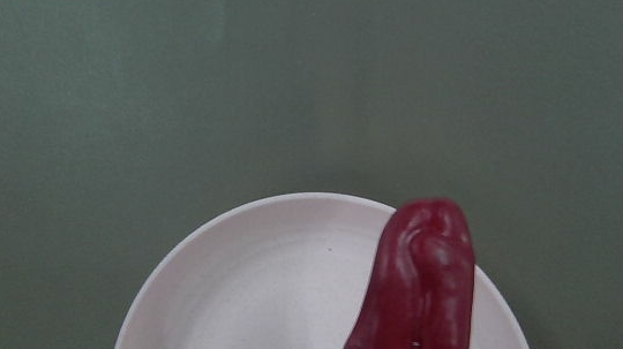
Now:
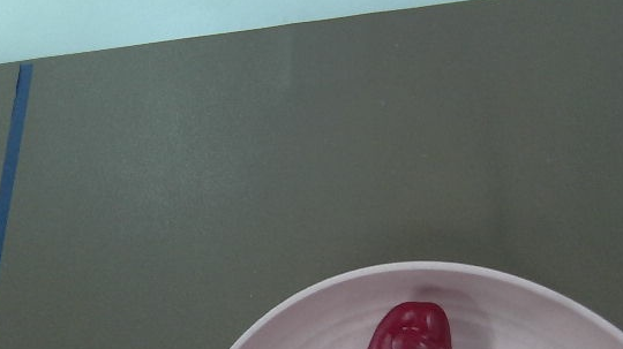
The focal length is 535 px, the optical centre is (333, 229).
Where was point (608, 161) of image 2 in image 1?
[467, 123]
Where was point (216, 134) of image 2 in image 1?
[155, 76]
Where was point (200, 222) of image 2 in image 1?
[139, 153]
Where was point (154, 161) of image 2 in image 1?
[96, 96]
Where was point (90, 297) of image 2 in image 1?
[37, 213]
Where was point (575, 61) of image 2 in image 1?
[451, 42]
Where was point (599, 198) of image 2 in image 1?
[458, 151]
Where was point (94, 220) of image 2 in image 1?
[39, 145]
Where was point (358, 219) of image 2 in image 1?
[275, 157]
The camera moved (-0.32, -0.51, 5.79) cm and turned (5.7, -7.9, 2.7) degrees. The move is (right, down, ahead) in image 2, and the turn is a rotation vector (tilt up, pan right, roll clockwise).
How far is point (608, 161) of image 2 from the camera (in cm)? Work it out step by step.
Same point in image 1: (467, 123)
Lens distortion: small
Without the rotation = (467, 123) rotated by (-5.7, 7.9, -2.7) degrees = (542, 166)
Parallax in x = 542 - 608 = -66 px
Pixels from centre = 542 - 333 = 209 px
Depth = (focal length * move right - pixels from centre * move ahead) / parallax = (535 * (-0.32) - 209 * 5.79) / (-66) = (-171.2 - 1210.11) / (-66) = -1381.31 / (-66) = 20.9 cm
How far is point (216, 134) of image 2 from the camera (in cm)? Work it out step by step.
Same point in image 1: (155, 76)
Lens distortion: small
Without the rotation = (155, 76) rotated by (-5.7, 7.9, -2.7) degrees = (231, 143)
Parallax in x = 231 - 216 = 15 px
Pixels from centre = 231 - 333 = -102 px
Depth = (focal length * move right - pixels from centre * move ahead) / parallax = (535 * (-0.32) - (-102) * 5.79) / 15 = (-171.2 - (-590.58)) / 15 = 419.38 / 15 = 28.0 cm
